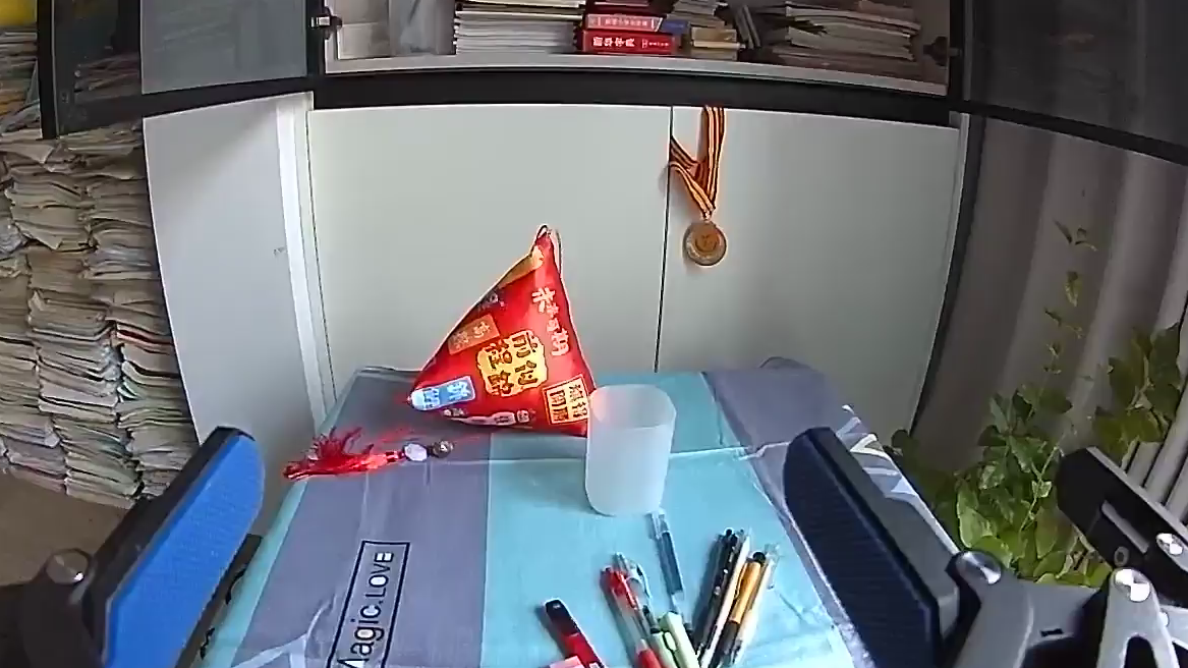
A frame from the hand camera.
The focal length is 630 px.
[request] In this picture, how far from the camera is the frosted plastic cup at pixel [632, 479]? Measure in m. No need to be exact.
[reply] The camera is separated from the frosted plastic cup at pixel [632, 479] by 0.48 m.
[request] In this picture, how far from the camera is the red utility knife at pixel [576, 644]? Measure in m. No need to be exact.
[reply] The camera is separated from the red utility knife at pixel [576, 644] by 0.35 m.
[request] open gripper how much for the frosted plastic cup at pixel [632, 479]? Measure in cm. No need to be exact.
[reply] The true width of the frosted plastic cup at pixel [632, 479] is 7 cm.
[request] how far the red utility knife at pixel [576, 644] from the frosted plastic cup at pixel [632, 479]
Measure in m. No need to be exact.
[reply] distance from the red utility knife at pixel [576, 644] to the frosted plastic cup at pixel [632, 479] is roughly 0.16 m
